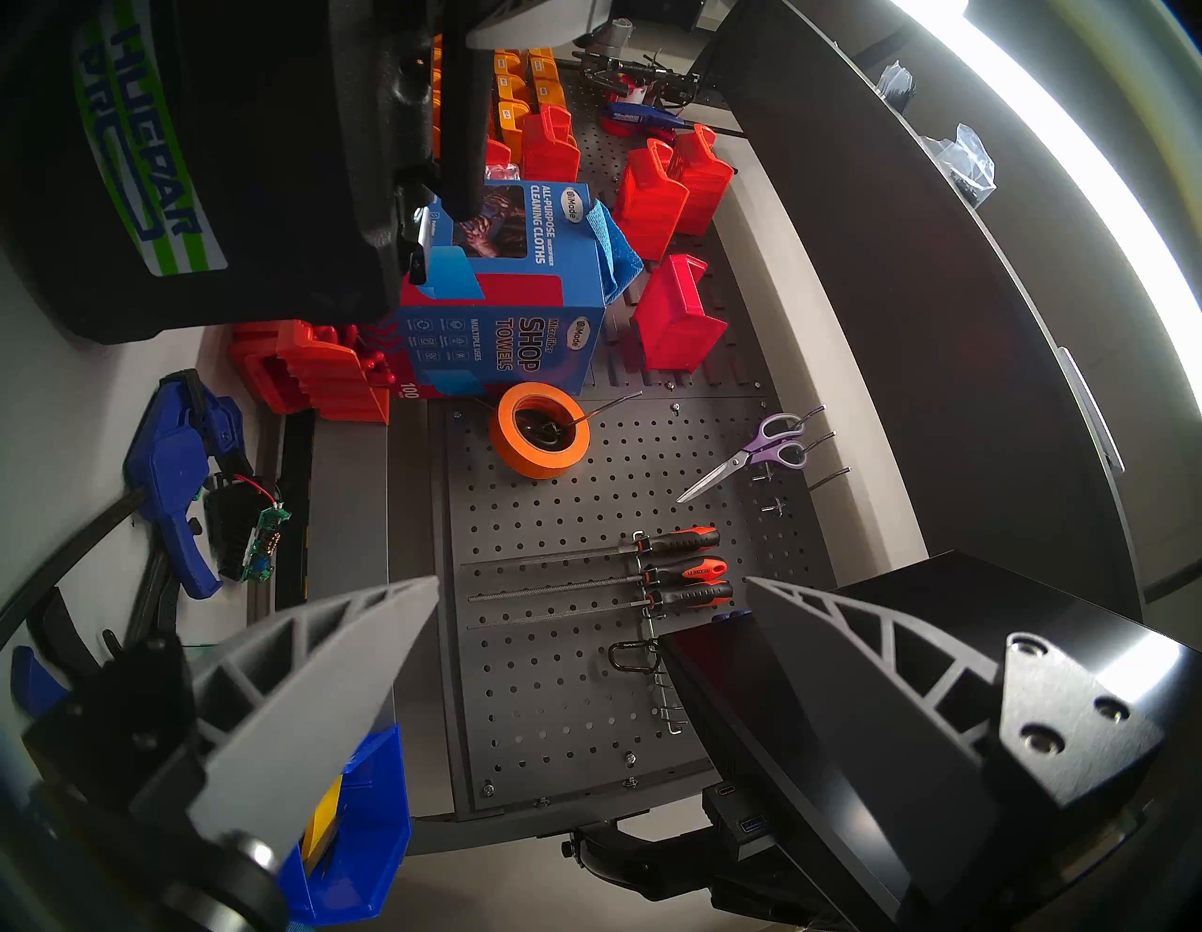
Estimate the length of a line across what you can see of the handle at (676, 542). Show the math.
Actual size ≈ 10.5 cm
Opposite edges: (637, 552), (719, 533)
Size in the image = √((719 − 637)² + (552 − 533)²) = 84 px
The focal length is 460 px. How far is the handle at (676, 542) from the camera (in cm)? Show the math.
Distance = focal length × actual size / size in the image = 460 × 10.5 / 84 = 57.5 cm
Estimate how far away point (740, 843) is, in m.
0.206
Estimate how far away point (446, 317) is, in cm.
42.7
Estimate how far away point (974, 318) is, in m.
0.519
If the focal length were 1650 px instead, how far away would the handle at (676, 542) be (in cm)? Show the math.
Distance = focal length × actual size / size in the image = 1650 × 10.5 / 84 = 206.2 cm
